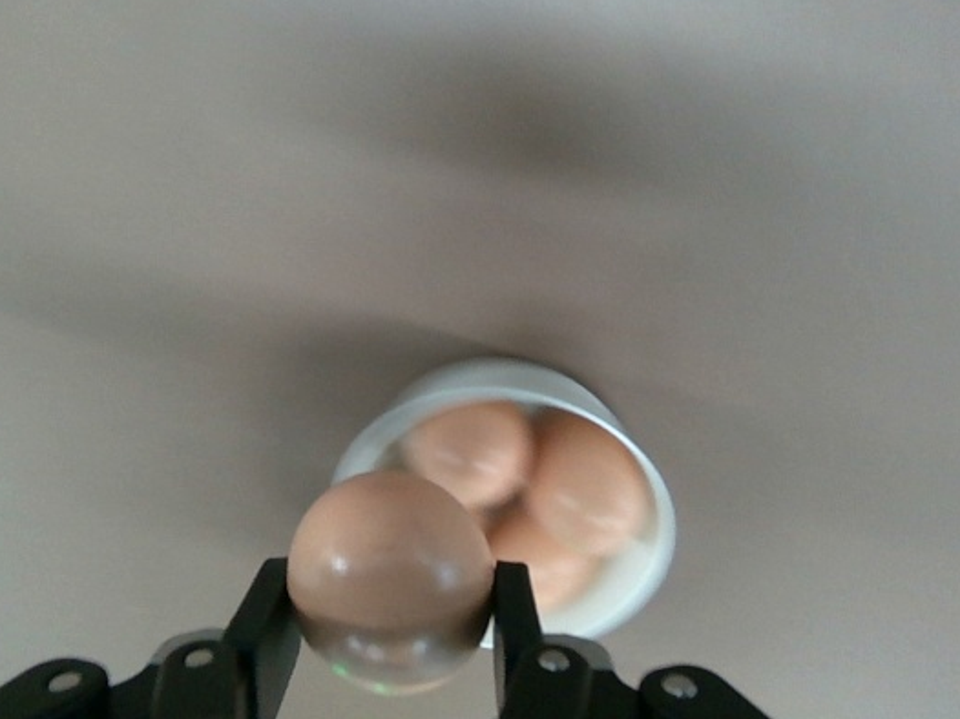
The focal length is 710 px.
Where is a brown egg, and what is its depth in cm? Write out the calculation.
Location: (391, 564)
Endpoints: (390, 471), (390, 692)
Apparent size = 692 - 471 = 221 px
True size: about 4.3 cm
Distance from the camera = focal length * true size / apparent size = 710 * 4.3 / 221 = 13.8 cm
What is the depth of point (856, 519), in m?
0.294
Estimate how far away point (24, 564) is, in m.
0.356
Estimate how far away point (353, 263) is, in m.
0.265
